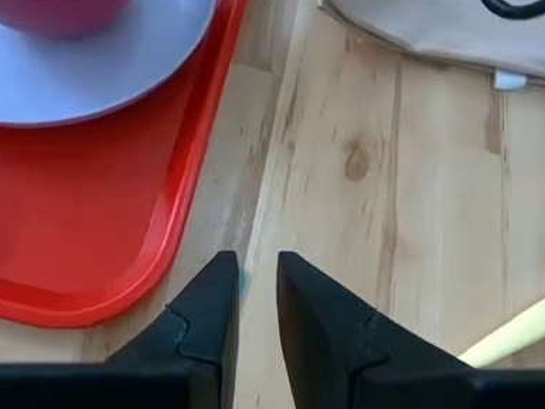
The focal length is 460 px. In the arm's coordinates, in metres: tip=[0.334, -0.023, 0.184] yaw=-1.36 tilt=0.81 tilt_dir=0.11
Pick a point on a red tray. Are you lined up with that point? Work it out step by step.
Red tray: at (14, 225)
Spot straight below the gripper: (205, 364)
Gap right in the picture ≈ -0.121 m
Gap up in the picture ≈ 0.078 m
Picture right, in the arm's axes = (cos(yaw), sin(yaw)) = (cos(-1.36), sin(-1.36)) = (0.209, -0.978)
Picture up, in the arm's axes = (-sin(yaw), cos(yaw)) = (0.978, 0.209)
Move = gap right × picture right + gap up × picture up = -0.121 × (0.209, -0.978) + 0.078 × (0.978, 0.209) = (0.051, 0.135) m
Target = tip + move = (0.334, -0.023) + (0.051, 0.135) = (0.385, 0.112) m
Length of the move = √(0.051² + 0.135²) = 0.144 m
Lined up (within 0.02 m)? 0.144 ≥ 0.02, so no
